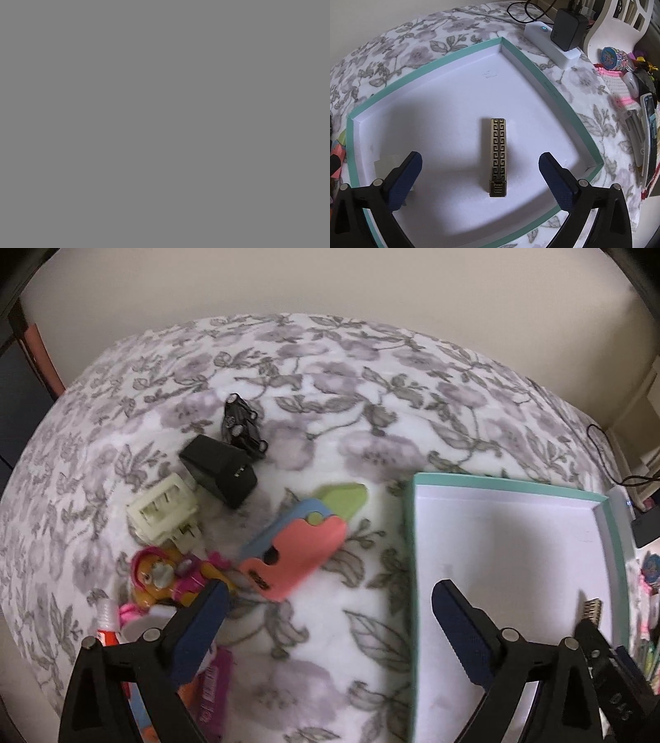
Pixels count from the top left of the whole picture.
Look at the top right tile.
the gold-and-black patterned rectangular case @ (x=498, y=157) physical width	1.5 cm
closer to camera (the gold-and-black patterned rectangular case @ (x=498, y=157) vs the teal-rimmed white tray @ (x=524, y=58))	The gold-and-black patterned rectangular case
